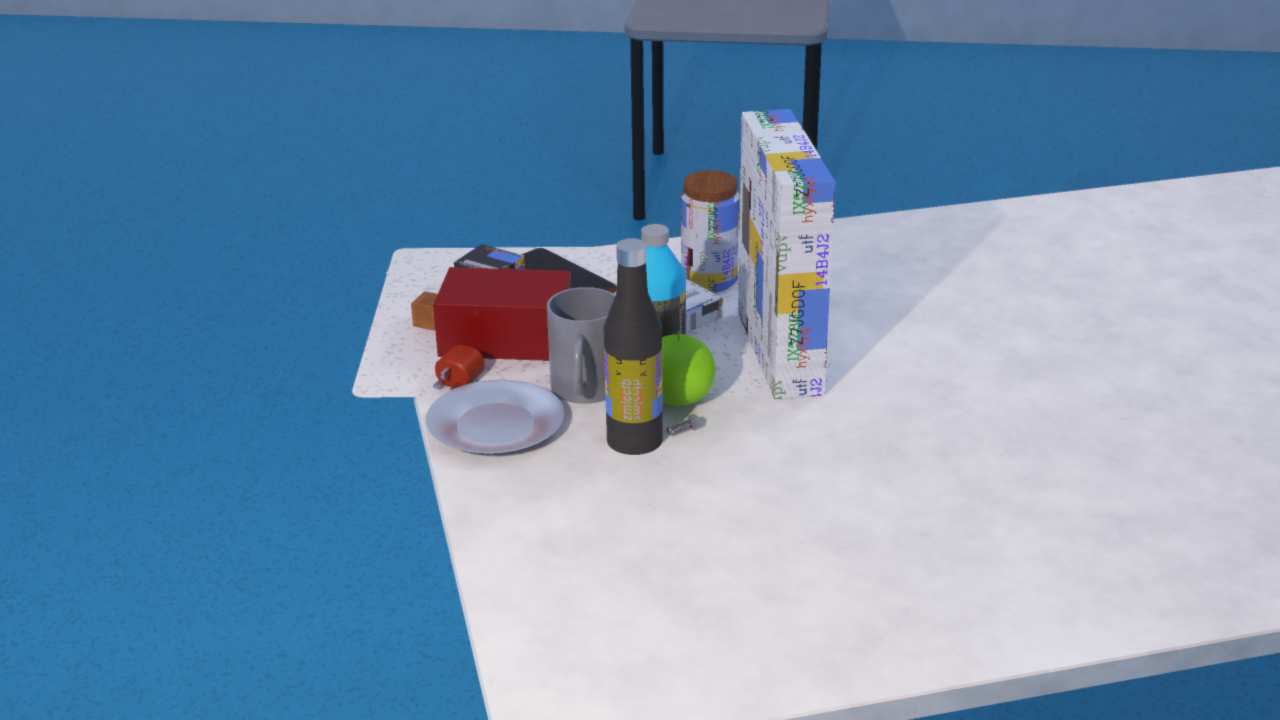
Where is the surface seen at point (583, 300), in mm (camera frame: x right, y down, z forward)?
(-63, -67, 1862)

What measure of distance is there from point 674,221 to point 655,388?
2.120 m

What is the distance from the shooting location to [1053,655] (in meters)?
1.466

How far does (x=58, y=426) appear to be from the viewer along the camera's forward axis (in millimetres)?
3084

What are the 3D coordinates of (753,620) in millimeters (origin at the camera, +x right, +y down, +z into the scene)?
(103, 237, 1513)

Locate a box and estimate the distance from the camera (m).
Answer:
[497,311], 1.894 m

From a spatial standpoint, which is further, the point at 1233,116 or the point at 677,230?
the point at 1233,116

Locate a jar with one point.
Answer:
(710, 229)

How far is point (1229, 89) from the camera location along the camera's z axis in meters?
4.480

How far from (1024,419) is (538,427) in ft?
1.723

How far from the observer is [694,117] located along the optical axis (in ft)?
14.290

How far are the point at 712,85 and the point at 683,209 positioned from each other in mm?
2598

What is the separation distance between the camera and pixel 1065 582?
5.101 feet

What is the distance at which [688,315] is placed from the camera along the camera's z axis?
77.33 inches

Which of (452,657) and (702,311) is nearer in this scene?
(702,311)

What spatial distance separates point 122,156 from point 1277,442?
3.182 meters

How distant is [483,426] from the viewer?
5.885ft

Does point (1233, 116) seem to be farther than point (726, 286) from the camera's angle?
Yes

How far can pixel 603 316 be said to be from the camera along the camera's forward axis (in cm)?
186.5
